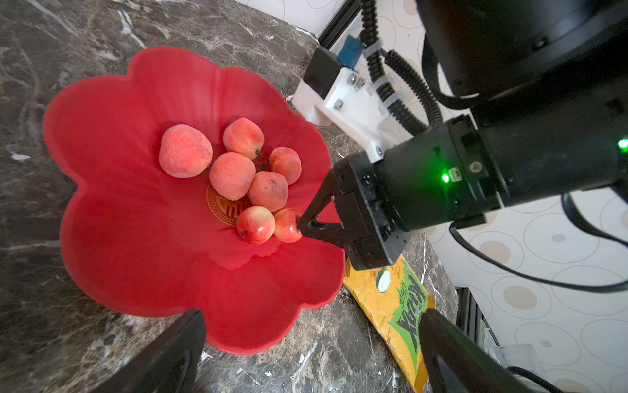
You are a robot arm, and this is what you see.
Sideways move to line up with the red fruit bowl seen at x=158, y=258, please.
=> 10.8 cm left
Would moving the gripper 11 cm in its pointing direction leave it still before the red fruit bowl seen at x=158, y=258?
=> no
